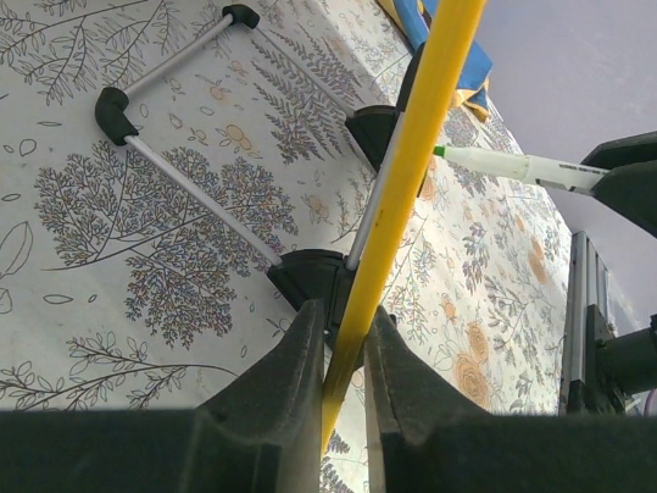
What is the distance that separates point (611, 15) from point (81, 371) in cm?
77.6

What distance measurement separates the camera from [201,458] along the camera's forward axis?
3.7 centimetres

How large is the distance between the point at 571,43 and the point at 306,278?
0.656 m

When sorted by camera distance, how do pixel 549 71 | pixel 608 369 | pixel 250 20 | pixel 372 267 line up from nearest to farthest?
pixel 372 267, pixel 250 20, pixel 608 369, pixel 549 71

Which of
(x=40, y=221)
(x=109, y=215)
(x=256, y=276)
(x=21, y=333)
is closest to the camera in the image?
(x=21, y=333)

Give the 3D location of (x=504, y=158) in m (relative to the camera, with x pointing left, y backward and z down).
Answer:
(-0.063, -0.184, -0.032)

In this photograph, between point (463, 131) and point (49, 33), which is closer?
point (49, 33)

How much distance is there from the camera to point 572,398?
46.7 centimetres

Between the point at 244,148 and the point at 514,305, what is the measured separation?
1.023ft

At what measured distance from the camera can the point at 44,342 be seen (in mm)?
171

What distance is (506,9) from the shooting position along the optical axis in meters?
0.734

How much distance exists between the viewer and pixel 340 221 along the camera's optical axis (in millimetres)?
327

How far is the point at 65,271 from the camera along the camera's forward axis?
7.36 inches

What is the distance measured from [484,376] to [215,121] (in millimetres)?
255

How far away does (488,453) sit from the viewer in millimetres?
33

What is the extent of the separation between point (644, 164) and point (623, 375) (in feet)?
1.449

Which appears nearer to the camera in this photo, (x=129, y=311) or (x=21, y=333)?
(x=21, y=333)

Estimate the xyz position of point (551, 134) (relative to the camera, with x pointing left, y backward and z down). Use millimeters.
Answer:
(-336, -771, -168)

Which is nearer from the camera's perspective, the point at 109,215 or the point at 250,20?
the point at 109,215

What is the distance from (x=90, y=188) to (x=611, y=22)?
2.408 ft

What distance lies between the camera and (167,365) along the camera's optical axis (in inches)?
7.83

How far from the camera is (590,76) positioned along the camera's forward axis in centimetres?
72.3

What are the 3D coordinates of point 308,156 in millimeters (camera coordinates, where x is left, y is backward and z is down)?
(12, -332, -56)
